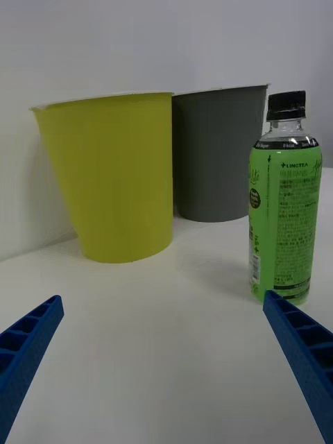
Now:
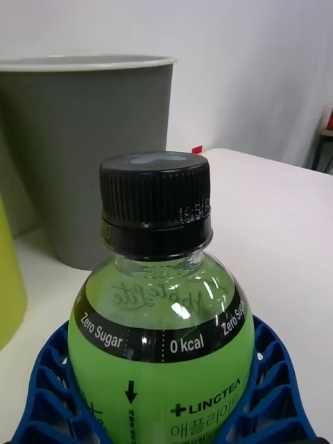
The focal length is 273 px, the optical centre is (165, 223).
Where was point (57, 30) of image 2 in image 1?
[191, 82]
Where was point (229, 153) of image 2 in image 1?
hidden
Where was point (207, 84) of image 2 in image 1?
hidden
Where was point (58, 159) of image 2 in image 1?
[202, 139]
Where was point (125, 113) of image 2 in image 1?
[243, 111]
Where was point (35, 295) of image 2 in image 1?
[176, 230]
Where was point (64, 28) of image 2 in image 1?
[195, 80]
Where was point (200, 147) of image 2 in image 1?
hidden
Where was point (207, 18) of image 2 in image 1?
[285, 66]
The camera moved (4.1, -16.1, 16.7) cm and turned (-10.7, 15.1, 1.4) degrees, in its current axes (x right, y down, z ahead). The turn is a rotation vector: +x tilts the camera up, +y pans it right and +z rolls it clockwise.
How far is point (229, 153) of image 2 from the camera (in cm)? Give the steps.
Match in image 1: hidden, so can't triangulate
Depth ≈ 70.6 cm
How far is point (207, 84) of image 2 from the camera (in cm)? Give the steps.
Match in image 1: hidden, so can't triangulate
Depth ≈ 59.9 cm
